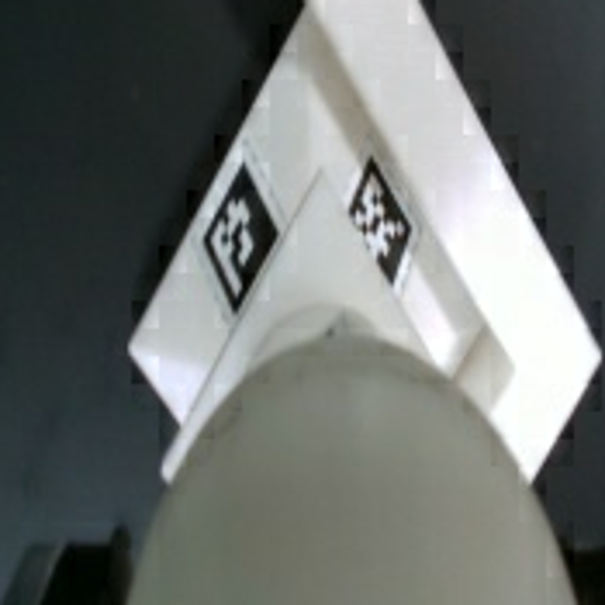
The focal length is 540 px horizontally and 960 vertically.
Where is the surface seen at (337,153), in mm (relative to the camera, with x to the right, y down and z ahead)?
(11, -26, 167)

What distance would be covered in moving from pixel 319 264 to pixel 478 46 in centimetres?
9.0

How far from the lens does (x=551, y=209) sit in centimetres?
19.2

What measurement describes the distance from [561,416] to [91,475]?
15.9cm

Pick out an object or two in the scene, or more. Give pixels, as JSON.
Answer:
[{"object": "bulb", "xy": [343, 503]}]

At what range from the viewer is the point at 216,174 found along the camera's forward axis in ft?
0.598

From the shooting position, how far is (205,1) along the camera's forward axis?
0.570ft

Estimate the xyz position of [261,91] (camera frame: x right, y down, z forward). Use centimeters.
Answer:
(-1.3, -3.7, 16.9)

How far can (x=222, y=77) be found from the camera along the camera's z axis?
0.178 m

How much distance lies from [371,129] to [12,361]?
0.129 meters

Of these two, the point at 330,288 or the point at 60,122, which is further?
the point at 60,122

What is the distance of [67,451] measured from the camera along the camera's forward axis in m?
0.194

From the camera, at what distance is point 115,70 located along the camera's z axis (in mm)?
175

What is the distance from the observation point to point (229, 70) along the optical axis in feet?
0.582

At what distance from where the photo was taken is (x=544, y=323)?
167 mm

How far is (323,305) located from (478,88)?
0.292 ft

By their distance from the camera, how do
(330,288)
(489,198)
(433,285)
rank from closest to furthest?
(330,288) < (489,198) < (433,285)

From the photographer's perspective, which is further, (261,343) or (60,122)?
(60,122)
